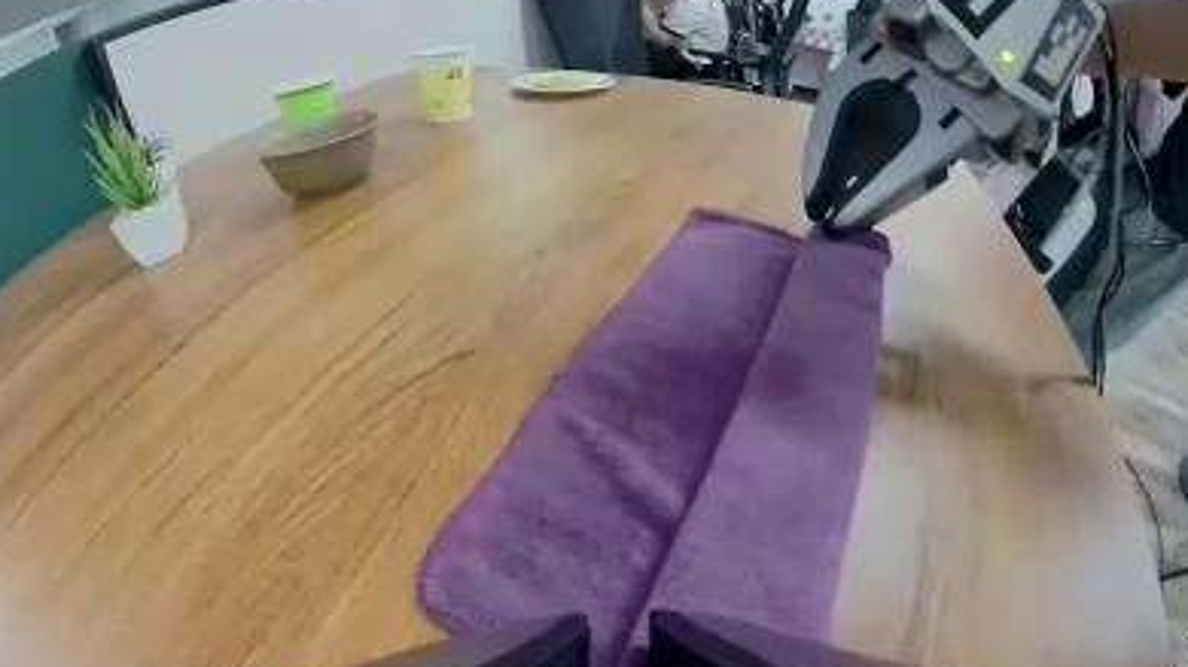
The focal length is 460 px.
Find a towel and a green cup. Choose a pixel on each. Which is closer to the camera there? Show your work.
Towel: at (753, 318), depth ≈ 23.1 cm
Green cup: at (300, 102), depth ≈ 37.7 cm
Compare the depths: 23.1 < 37.7
Closer to the camera: towel
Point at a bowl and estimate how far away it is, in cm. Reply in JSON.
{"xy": [312, 159], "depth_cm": 30.1}
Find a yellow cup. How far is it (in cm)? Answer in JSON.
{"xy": [443, 68], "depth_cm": 43.4}
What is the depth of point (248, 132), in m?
0.531
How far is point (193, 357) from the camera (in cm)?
20.3
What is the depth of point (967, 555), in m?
0.143
